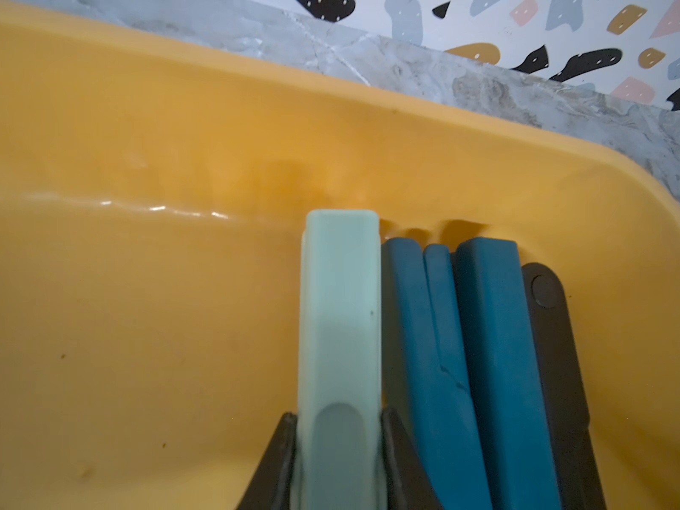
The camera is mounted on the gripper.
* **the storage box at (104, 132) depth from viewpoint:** 0.101 meters
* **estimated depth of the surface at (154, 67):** 0.085 meters
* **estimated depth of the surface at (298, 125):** 0.101 meters
